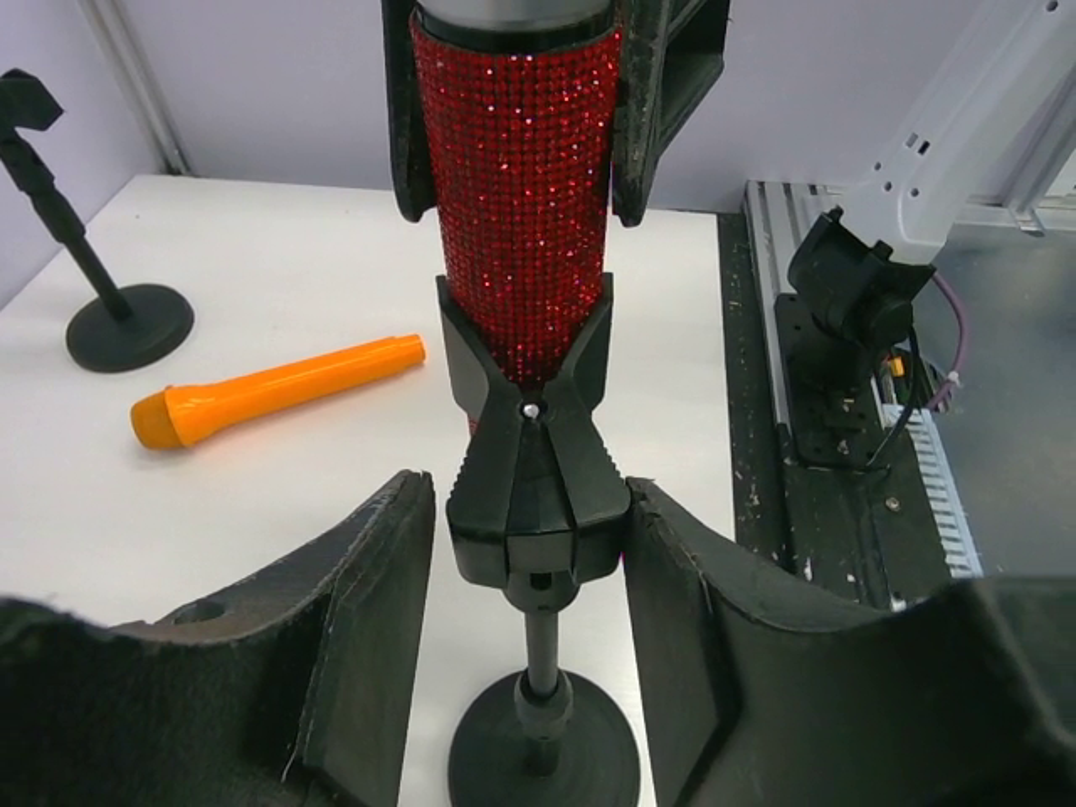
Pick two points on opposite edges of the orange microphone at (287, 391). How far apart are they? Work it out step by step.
Actual span ~ 22.8 cm
Endpoints: (134, 426), (421, 362)
Span in the image = sqrt((421 - 134)**2 + (426 - 362)**2) = 294 px
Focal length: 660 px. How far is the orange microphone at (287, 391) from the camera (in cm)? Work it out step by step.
Distance = focal length * actual span / span in the image = 660 * 22.8 / 294 = 51.2 cm
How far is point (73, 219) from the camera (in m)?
0.525
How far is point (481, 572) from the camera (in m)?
0.136
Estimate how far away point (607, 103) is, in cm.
12.3
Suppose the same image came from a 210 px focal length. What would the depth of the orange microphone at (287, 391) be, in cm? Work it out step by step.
Distance = focal length * actual span / span in the image = 210 * 22.8 / 294 = 16.3 cm
